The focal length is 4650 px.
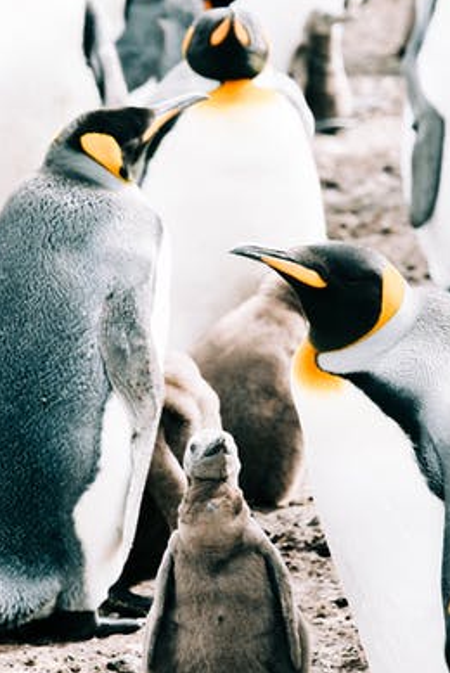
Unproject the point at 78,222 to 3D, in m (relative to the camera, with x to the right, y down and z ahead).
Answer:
(-0.33, -0.26, 10.65)

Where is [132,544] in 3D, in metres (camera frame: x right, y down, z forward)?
(-0.21, 0.48, 10.80)

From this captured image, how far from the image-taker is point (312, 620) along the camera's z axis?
10.3 metres

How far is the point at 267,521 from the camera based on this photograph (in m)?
11.5

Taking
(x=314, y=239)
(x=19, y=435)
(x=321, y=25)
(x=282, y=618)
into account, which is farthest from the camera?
(x=321, y=25)

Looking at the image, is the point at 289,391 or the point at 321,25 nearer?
the point at 289,391

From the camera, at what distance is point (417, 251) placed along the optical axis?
15.8 meters

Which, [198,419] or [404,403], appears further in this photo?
[198,419]

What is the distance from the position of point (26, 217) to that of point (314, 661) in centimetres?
141

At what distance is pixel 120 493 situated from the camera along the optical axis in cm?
1033

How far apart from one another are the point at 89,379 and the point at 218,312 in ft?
9.44

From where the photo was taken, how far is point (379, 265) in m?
8.87

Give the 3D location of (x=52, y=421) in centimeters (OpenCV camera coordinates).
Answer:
(-38, 19, 1038)

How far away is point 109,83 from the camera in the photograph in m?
14.2

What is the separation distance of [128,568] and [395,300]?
226cm

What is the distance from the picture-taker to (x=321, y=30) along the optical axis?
61.2 ft

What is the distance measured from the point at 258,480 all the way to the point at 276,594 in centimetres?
302

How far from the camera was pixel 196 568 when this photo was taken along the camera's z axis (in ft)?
28.3

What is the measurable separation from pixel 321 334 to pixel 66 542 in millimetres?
1599

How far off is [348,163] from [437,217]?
2821mm

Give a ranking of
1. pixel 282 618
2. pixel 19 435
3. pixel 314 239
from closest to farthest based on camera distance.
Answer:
1. pixel 282 618
2. pixel 19 435
3. pixel 314 239

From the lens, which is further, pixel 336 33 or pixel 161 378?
pixel 336 33

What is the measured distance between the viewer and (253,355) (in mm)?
11556
